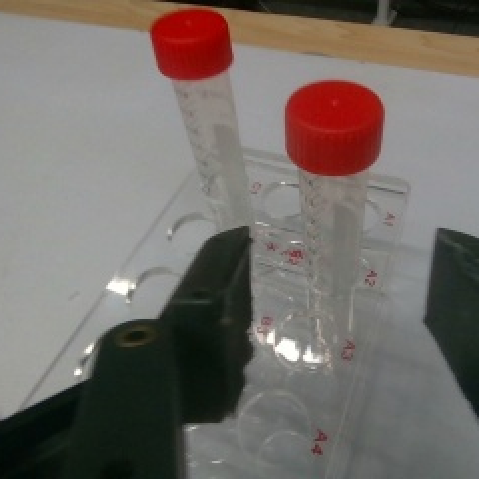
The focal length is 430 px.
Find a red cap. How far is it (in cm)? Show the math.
Location: (336, 108)
Opposite edges: (286, 127), (382, 127)
Size in pixels = 382 - 286 = 96 px
True size ~ 1.9 cm
Depth = focal length * true size / size in pixels = 430 * 1.9 / 96 = 8.5 cm
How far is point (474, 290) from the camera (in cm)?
8.0
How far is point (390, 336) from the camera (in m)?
0.191
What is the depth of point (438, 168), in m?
0.252
